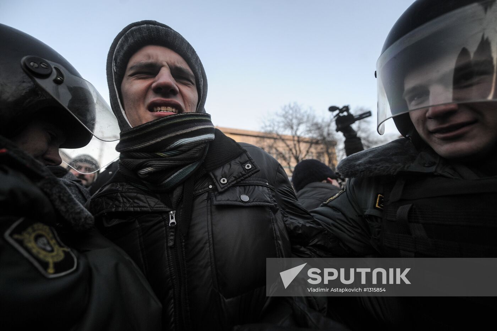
Question: what is distance of the jacket chest pocket at [243, 237] to the camera
Tell me briefly.
Answer: In this image, the depth of the jacket chest pocket at [243, 237] is roughly 21.8 inches.

Question: what is distance of the striped scarf at [165, 150] to the camera
Tell me briefly.
Answer: In this image, the depth of the striped scarf at [165, 150] is roughly 23.5 inches.

Question: what is distance of the point at [354, 263] to the camera
Tell me briefly.
Answer: In this image, the depth of the point at [354, 263] is roughly 26.2 inches.

Question: what is distance of the point at [0, 274] to the camera
Tell me briefly.
Answer: In this image, the depth of the point at [0, 274] is roughly 12.6 inches.

Question: what is distance of the point at [155, 195] to the camera
Tell me briefly.
Answer: In this image, the depth of the point at [155, 195] is roughly 23.1 inches.

Question: what is distance of the point at [335, 227] to the camera
Tell me briefly.
Answer: In this image, the depth of the point at [335, 227] is roughly 27.7 inches.

